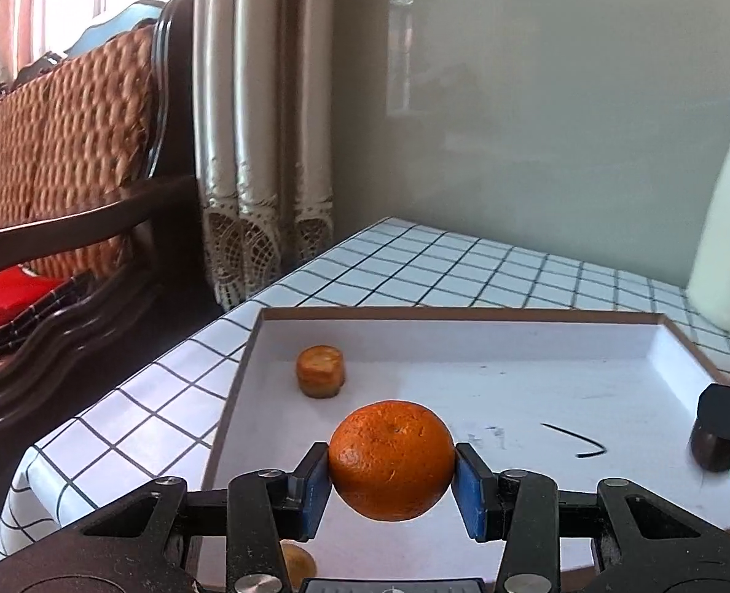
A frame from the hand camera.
> In the actual world, the spot at (x=538, y=547) is how far from the orange mandarin at pixel (x=392, y=459)? No need to be exact.
61 millimeters.
> The spot at (x=72, y=226) or the wooden wicker chair at pixel (x=26, y=163): which one is farther away from the camera?
The wooden wicker chair at pixel (x=26, y=163).
> Please give distance of the spot at (x=407, y=179) from the white tray at pixel (x=665, y=348). No need to be exact.
429 millimeters.
> Let me know whether the orange mandarin at pixel (x=392, y=459) is farther from the camera than 220 millimeters. Write 1 for yes and 0 for no.
0
